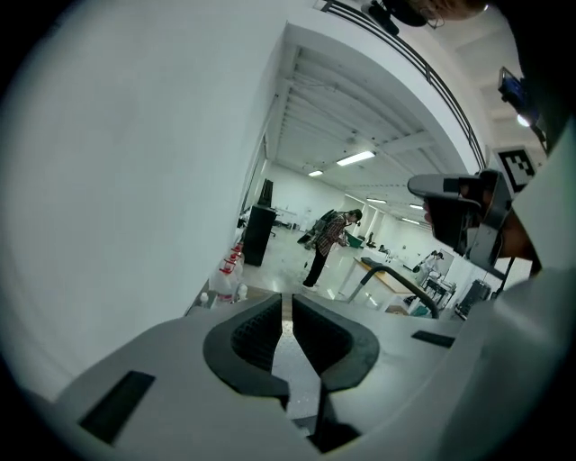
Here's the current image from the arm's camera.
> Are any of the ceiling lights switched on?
Yes, several ceiling lights are glowing in the room.
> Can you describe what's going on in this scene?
This is a wide, fisheye view of a bright, white-walled workspace, with a gripper's dark jaws in the foreground. Someone in a plaid shirt stands leaning forward near a table in the middle of the room, and there are more work areas in the background. On the right, a hand holds a dark device close to the camera, and a railing runs along an upper level above.
> The person located at (323,244) — depth, in feet? Digits only.
6.9
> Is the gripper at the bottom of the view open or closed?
The gripper looks open, with a gap between its two dark jaws.
> depth from camera for the spot located at (258,234)
Use feet. Digits only.
7.3
> What is the true 3D distance from the spot located at (258,234) to the person located at (323,244), in feet? Digits only.
3.5
